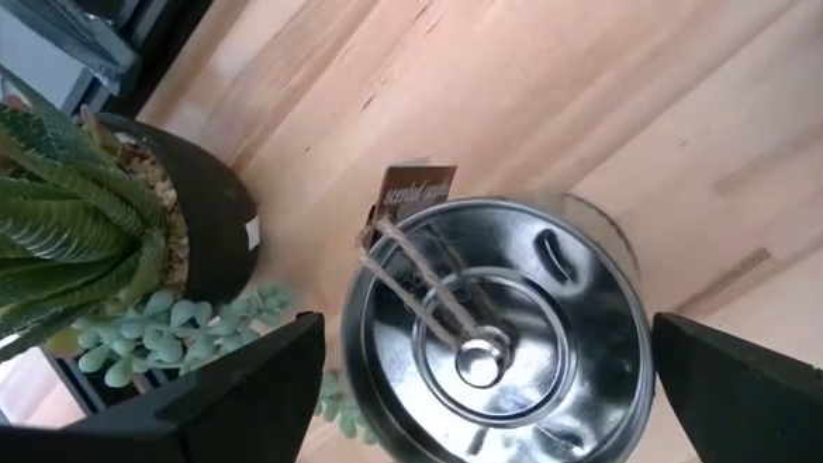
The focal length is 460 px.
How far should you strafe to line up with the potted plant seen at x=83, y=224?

Left: 119 mm.

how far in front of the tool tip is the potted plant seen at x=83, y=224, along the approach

31 mm.

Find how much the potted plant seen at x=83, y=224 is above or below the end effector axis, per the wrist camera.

Up: 19 mm.

